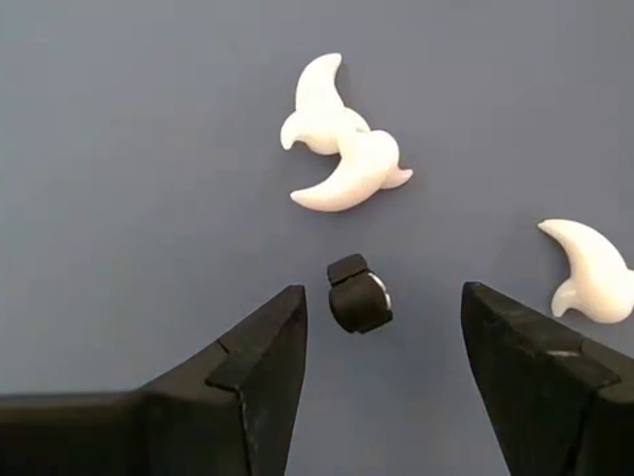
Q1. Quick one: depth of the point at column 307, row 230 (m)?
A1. around 0.127 m

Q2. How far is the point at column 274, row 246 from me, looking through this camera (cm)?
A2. around 12.8 cm

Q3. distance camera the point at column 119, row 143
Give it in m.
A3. around 0.133 m

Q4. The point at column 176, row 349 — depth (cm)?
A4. around 12.7 cm

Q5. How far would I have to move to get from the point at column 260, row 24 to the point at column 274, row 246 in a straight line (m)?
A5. around 0.068 m

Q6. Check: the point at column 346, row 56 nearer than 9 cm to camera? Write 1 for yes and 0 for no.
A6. 0

